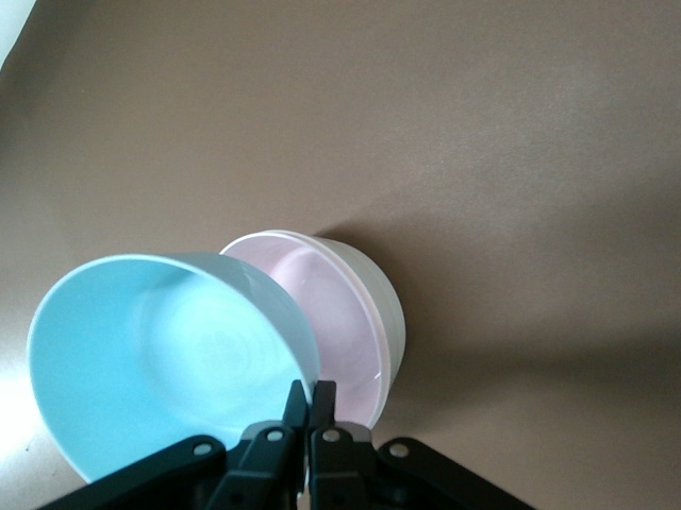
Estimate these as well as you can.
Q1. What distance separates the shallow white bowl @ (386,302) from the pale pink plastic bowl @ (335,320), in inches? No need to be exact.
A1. Best guess: 2 in.

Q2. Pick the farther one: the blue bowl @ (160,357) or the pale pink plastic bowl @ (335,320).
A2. The pale pink plastic bowl, by depth.

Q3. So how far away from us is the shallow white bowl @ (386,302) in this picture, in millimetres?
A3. It's 208 mm away.

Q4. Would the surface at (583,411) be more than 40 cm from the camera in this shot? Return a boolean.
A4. false

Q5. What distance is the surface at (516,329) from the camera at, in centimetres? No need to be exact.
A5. 20 cm.

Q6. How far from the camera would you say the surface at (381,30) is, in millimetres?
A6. About 208 mm from the camera.

